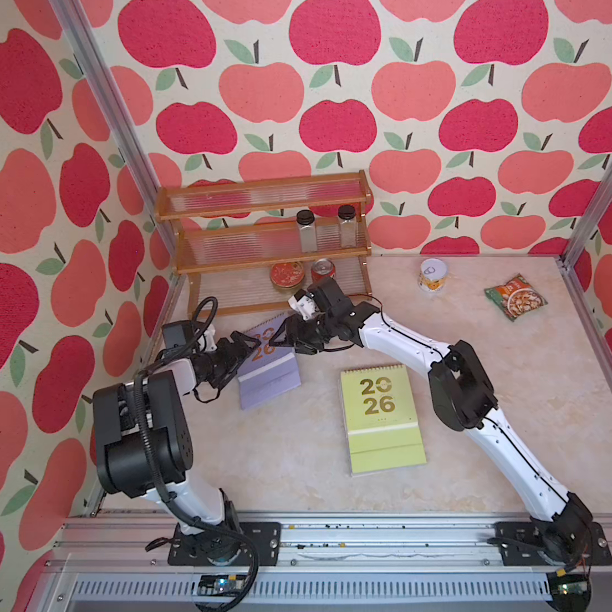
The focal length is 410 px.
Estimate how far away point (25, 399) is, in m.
0.680
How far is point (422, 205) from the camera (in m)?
1.144
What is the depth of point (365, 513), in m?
0.794
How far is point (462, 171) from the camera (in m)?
1.056
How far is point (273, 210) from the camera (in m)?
1.146
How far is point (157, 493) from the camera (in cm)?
49.1
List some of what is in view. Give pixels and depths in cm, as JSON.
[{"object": "white yellow food can", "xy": [433, 271], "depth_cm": 111.3}, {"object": "green orange snack packet", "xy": [514, 298], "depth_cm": 109.3}]
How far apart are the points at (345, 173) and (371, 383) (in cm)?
53.3
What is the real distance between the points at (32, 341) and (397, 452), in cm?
68.7
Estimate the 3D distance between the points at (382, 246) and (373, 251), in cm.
3.2
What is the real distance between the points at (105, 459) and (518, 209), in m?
1.103
